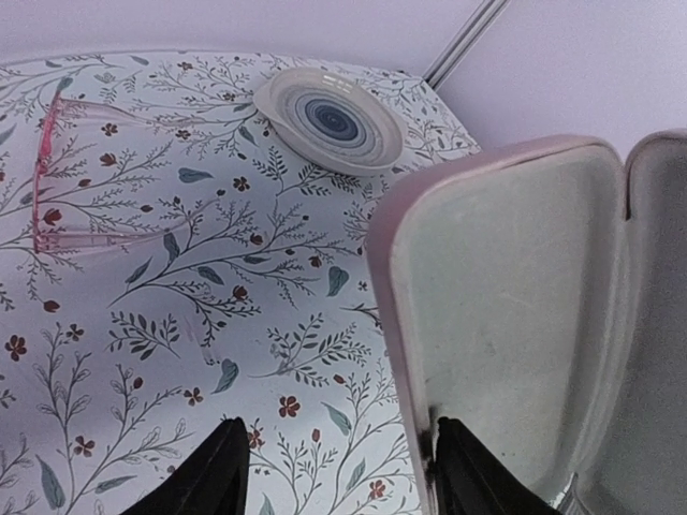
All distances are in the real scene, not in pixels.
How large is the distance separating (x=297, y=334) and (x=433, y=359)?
0.206 meters

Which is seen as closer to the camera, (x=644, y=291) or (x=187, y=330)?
(x=644, y=291)

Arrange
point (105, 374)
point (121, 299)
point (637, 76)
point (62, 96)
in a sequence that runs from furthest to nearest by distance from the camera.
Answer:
1. point (637, 76)
2. point (62, 96)
3. point (121, 299)
4. point (105, 374)

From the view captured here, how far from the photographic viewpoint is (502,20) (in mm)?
580

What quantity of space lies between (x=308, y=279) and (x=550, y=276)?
0.779ft

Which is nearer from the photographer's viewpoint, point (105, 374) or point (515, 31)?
point (105, 374)

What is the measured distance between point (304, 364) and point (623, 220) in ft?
0.772

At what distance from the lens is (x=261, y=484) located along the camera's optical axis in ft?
0.678

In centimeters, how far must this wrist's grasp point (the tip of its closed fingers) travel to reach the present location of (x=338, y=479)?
17.8

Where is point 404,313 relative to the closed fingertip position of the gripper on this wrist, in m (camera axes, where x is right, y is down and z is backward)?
(0.012, -0.040, 0.022)

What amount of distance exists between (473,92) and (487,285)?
727mm

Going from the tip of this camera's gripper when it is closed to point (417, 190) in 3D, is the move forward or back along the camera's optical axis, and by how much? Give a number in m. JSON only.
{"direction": "back", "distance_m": 0.027}

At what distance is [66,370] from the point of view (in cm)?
18.2

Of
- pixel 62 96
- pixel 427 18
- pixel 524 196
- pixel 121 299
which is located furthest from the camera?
pixel 427 18

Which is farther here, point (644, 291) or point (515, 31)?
point (515, 31)

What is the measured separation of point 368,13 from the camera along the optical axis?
499 mm

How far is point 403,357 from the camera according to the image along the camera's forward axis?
0.257 ft

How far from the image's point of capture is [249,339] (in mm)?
258

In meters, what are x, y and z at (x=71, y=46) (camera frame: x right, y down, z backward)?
(-0.318, -0.244, -0.305)

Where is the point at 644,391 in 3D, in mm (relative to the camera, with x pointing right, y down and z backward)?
(108, 49, -93)

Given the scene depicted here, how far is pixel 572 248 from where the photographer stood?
87 mm

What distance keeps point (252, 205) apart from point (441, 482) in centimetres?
28.0

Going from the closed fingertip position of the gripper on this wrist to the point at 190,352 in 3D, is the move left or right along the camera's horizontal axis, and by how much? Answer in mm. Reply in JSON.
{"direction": "left", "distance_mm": 104}

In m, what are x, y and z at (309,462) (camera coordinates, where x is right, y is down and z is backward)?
(-0.022, 0.149, -0.229)

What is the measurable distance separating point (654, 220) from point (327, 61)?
560 millimetres

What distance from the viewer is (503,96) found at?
62.9cm

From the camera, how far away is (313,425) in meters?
0.246
